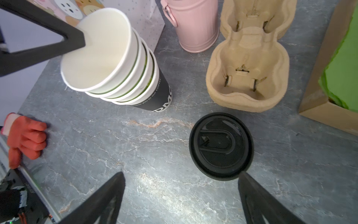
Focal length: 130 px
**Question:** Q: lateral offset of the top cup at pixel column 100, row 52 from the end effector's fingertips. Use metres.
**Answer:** 0.099 meters left, roughly.

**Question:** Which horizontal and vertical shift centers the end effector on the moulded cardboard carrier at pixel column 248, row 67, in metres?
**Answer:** Adjust 0.120 meters right and 0.047 meters up.

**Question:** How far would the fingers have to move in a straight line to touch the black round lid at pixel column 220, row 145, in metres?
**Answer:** 0.096 meters away.

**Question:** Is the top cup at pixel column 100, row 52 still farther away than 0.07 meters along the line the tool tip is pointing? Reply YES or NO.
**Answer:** YES

